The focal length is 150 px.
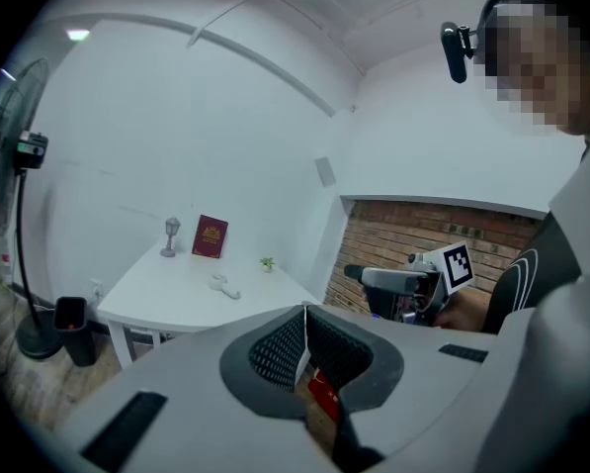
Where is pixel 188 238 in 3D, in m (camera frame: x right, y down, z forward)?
(-0.611, 0.016, 0.760)

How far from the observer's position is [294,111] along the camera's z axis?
919mm

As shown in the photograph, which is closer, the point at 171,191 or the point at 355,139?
the point at 171,191

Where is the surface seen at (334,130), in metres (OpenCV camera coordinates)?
(0.298, -0.823, 0.980)

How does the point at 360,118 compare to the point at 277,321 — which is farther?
the point at 360,118

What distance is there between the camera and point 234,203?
86.1cm

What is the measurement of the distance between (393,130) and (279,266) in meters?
1.305

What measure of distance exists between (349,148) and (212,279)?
126.9 centimetres

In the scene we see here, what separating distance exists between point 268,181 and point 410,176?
0.873 m

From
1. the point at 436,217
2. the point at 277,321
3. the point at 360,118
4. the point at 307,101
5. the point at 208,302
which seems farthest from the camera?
the point at 360,118

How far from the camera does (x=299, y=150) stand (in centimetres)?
100.9

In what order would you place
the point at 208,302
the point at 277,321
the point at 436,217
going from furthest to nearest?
the point at 436,217, the point at 208,302, the point at 277,321

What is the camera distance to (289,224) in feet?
3.533

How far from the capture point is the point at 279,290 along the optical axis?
2.311ft

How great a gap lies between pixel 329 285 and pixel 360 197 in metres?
0.726

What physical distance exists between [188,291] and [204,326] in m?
0.173

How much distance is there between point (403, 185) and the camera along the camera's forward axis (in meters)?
0.707

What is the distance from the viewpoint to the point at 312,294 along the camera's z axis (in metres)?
1.124

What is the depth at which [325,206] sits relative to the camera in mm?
1106

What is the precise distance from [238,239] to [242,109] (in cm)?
84.1

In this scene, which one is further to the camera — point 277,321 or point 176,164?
point 176,164

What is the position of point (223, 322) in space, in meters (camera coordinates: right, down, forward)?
(-0.203, 0.243, 0.372)

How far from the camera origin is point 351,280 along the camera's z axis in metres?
1.007
